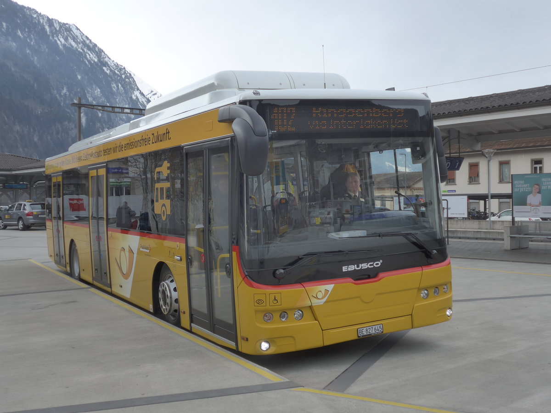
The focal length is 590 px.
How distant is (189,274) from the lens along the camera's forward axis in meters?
7.11

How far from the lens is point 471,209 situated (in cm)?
4462

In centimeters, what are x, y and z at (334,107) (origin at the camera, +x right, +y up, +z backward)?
(61, 103, -609)

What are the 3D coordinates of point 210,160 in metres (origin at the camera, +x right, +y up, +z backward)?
(-0.73, 0.51, -6.55)

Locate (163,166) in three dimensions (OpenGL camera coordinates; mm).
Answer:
(-1508, 542, -7922)

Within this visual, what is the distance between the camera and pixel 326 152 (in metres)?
6.00

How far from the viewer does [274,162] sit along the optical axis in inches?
227

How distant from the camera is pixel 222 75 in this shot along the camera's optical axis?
24.8 feet

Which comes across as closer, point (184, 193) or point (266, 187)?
point (266, 187)

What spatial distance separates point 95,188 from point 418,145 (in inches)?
265

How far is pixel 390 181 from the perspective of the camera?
629cm

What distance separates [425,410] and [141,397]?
92.3 inches

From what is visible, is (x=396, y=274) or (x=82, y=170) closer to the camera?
(x=396, y=274)

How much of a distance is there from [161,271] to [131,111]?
28621 mm

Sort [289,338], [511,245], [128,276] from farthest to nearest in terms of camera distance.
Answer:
[511,245] > [128,276] > [289,338]

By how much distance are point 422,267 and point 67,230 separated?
31.2 feet

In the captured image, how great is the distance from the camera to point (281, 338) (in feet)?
18.7

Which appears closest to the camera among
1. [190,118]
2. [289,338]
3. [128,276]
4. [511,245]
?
[289,338]

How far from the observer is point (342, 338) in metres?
5.91

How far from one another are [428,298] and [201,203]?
108 inches

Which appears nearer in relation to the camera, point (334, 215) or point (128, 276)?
point (334, 215)

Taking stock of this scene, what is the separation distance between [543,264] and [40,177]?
150ft

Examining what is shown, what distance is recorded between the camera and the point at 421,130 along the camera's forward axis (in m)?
6.50
